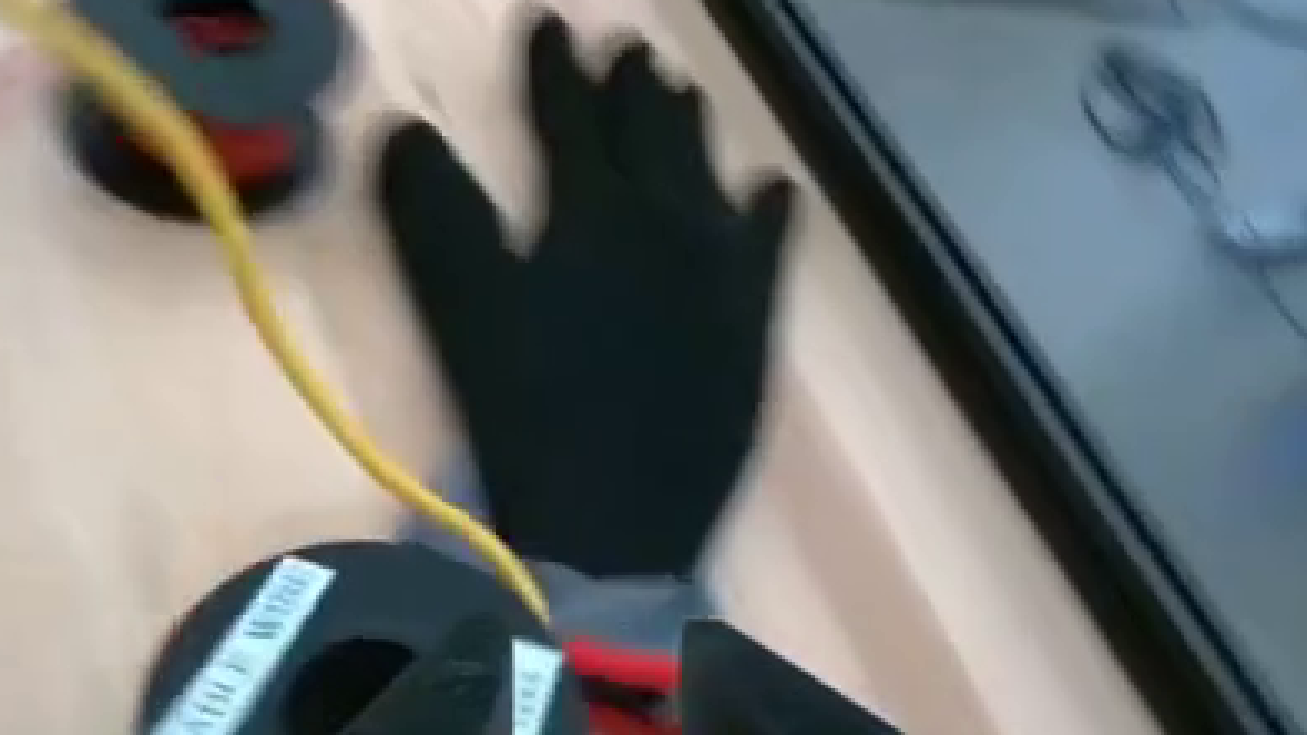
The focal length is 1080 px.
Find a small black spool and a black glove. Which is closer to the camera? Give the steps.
Small black spool: pixel (350, 606), depth ~ 17.6 cm
Black glove: pixel (596, 334), depth ~ 26.3 cm
Comparison: 17.6 < 26.3
Closer: small black spool
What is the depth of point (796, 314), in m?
0.315
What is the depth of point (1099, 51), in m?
2.309
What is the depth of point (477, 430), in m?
0.246
